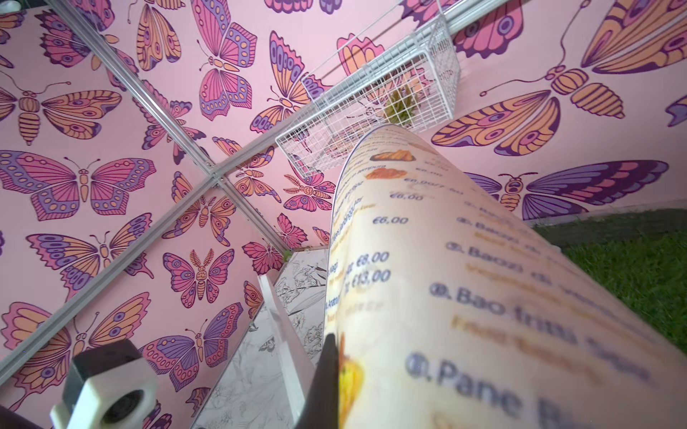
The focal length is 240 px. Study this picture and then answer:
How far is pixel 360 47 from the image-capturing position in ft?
1.44

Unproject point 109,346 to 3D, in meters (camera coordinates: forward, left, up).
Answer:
(0.162, 0.153, -0.086)

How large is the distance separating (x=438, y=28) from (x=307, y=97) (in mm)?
301

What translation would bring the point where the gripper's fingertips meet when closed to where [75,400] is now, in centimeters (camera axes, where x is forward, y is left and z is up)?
(4.5, 15.3, -5.3)

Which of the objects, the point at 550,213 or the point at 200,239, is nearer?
the point at 550,213

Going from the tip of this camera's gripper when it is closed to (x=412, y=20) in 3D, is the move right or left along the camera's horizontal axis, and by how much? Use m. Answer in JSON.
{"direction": "right", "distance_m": 0.121}

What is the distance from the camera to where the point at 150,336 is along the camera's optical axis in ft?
2.15

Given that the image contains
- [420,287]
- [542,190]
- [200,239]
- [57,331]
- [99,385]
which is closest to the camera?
[420,287]

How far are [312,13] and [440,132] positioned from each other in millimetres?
316

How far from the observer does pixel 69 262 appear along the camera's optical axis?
22.35 inches

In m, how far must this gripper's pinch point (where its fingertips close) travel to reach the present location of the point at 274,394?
0.59

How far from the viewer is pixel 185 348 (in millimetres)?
713

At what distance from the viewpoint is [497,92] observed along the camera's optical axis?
0.41 meters

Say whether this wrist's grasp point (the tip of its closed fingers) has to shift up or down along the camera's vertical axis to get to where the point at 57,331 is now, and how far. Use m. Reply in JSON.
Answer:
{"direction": "down", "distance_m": 0.196}

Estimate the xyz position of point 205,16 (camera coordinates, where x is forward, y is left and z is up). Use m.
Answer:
(0.513, 0.282, 0.385)

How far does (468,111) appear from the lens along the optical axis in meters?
0.44

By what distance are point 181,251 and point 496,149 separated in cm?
86.7

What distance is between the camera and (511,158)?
46.4 centimetres

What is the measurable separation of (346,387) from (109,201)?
840 mm

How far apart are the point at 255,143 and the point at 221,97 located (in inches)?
5.53

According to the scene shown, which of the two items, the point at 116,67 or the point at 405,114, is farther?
the point at 116,67

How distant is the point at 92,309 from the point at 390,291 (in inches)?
32.23

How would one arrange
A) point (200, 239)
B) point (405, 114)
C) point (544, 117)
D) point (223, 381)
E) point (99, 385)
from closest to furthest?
point (99, 385)
point (405, 114)
point (544, 117)
point (223, 381)
point (200, 239)

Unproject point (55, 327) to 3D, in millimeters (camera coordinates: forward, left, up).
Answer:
(523, 611, -237)

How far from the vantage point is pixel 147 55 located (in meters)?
0.64

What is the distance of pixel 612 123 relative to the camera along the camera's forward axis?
0.38 m

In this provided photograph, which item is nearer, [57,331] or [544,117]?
[544,117]
